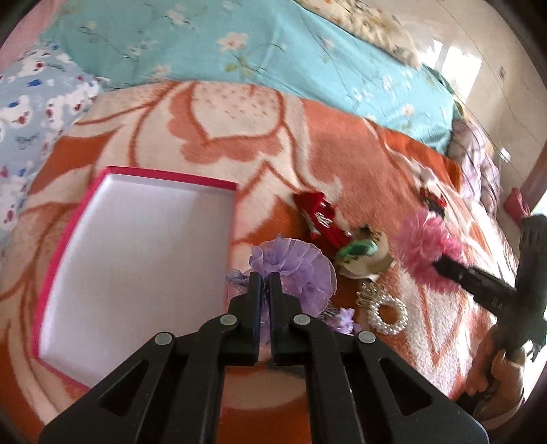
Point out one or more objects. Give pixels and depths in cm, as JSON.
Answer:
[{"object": "purple ruffled hair flower", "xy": [301, 265], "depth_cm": 13.0}, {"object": "red bow clip", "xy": [320, 217], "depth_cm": 30.8}, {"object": "pink-rimmed white box", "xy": [137, 260], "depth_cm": 20.8}, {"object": "pink flower", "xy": [424, 246], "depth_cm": 16.1}]

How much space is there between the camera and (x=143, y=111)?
339 mm

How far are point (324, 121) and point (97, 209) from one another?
19.37 inches

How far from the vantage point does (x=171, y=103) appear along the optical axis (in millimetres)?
361

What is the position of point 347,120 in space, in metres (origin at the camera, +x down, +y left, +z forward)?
(-0.267, -0.218, 0.467)

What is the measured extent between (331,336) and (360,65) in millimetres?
619

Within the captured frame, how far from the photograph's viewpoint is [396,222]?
0.339 m

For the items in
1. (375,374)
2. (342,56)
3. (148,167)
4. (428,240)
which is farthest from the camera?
(342,56)

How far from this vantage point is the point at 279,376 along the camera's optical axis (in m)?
0.174

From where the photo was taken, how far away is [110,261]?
195 millimetres

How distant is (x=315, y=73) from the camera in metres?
0.408

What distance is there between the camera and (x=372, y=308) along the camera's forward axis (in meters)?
0.227

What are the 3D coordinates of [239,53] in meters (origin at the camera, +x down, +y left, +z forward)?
(-0.377, 0.051, 0.351)

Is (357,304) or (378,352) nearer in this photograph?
(378,352)

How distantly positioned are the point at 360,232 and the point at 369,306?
0.391ft

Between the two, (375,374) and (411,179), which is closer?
(375,374)

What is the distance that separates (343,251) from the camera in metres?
0.252

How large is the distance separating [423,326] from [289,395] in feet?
0.685
